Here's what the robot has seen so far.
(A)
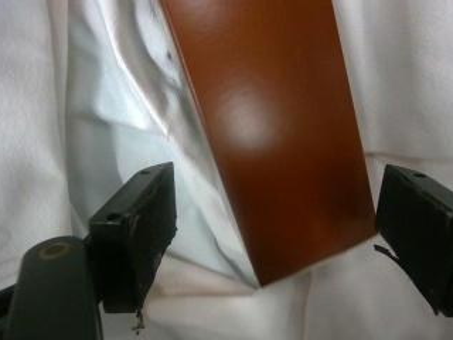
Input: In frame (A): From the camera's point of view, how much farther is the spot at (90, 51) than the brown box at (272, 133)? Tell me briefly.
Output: 0.063 meters, approximately.
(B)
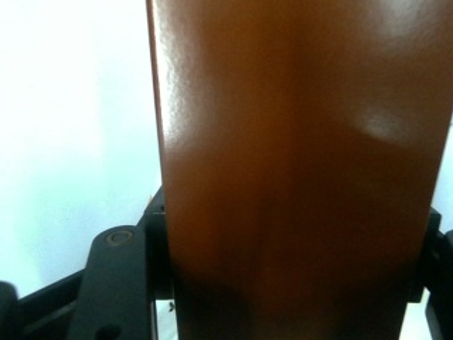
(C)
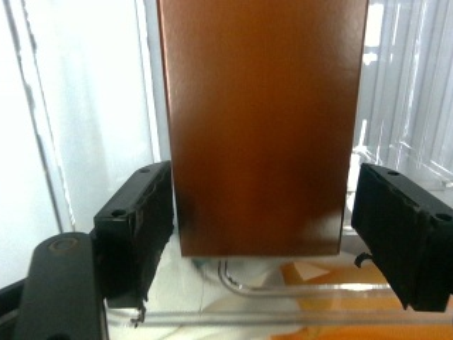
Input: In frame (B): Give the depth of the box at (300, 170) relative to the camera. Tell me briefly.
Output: It's roughly 0.063 meters from the lens.
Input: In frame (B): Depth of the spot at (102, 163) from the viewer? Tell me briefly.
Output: Estimated at 0.241 meters.
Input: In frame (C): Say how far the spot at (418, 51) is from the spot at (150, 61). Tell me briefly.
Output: 0.116 meters or so.
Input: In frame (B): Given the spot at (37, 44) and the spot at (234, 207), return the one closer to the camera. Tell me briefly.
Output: The spot at (234, 207), I think.
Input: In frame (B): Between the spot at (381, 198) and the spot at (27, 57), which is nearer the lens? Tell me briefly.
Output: The nearer one is the spot at (381, 198).
